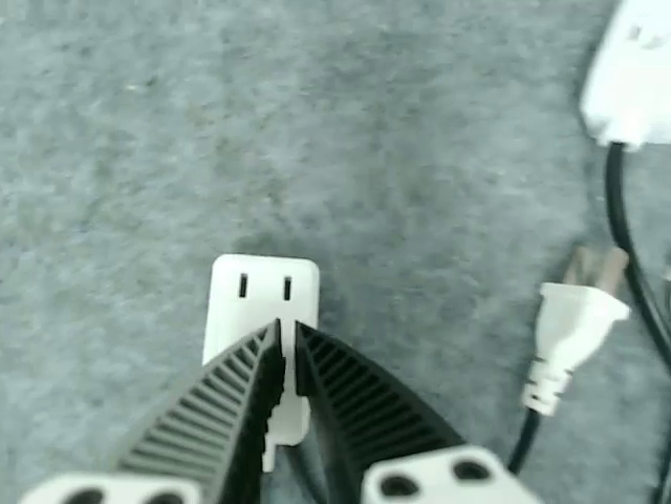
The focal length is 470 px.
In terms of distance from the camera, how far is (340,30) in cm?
16.5

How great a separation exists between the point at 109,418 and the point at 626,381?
0.16 m

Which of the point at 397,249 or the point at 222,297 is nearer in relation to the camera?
the point at 222,297

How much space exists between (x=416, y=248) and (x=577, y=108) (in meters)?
0.08

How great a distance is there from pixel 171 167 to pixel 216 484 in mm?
107

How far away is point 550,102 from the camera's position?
0.17m

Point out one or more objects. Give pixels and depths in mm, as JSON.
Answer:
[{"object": "white two-slot outlet socket", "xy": [263, 299], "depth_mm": 130}, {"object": "loose white two-prong plug", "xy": [571, 320], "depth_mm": 141}]

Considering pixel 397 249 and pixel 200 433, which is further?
pixel 397 249

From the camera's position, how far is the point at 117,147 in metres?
0.15

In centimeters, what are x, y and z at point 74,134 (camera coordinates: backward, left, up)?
(-15.3, 8.3, 3.8)

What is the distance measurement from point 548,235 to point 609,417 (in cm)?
6.0

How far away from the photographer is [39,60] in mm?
156

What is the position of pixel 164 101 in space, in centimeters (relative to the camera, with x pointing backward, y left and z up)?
(-15.7, 5.6, 5.0)

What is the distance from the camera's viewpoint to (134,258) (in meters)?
0.15

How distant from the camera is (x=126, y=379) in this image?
142 mm

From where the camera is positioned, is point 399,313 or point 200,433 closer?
point 200,433

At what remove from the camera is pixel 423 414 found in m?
0.09

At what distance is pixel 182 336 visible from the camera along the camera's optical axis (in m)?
0.14
